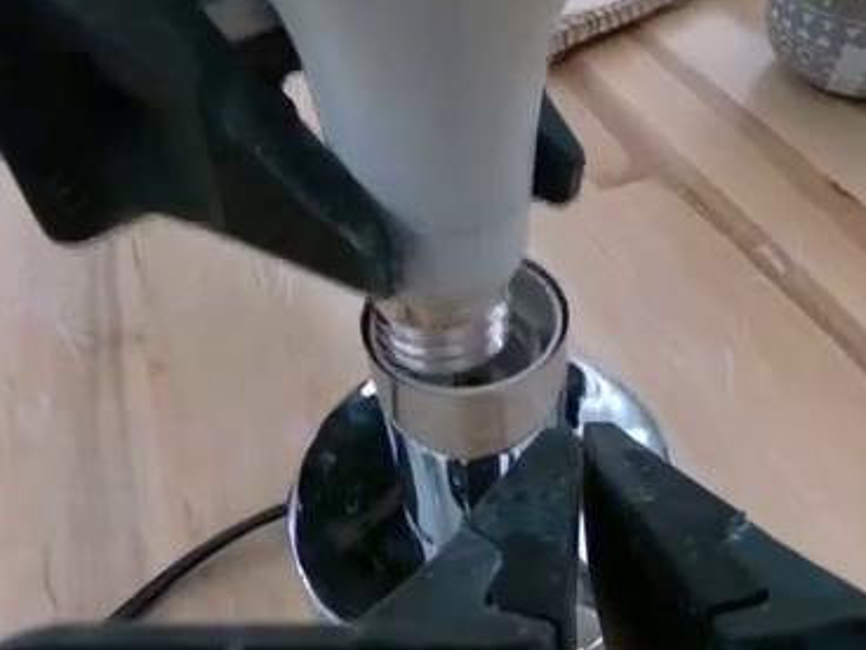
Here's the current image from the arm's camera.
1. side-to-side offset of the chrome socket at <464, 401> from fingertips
Close to 0.8 in to the left.
